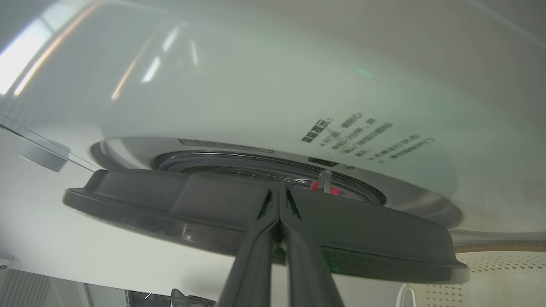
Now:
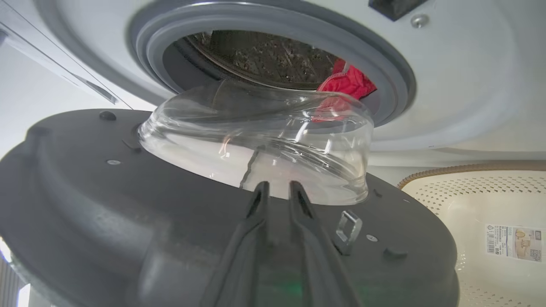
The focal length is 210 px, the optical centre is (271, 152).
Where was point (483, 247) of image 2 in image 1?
out of view
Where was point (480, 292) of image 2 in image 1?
out of view
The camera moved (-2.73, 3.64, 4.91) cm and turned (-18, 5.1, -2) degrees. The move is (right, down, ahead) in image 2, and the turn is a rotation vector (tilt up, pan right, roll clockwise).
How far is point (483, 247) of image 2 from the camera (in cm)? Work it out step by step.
Same point in image 1: out of view, so can't triangulate
Depth ≈ 38.1 cm
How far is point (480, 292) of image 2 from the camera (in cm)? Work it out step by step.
Same point in image 1: out of view, so can't triangulate
Depth ≈ 34.9 cm
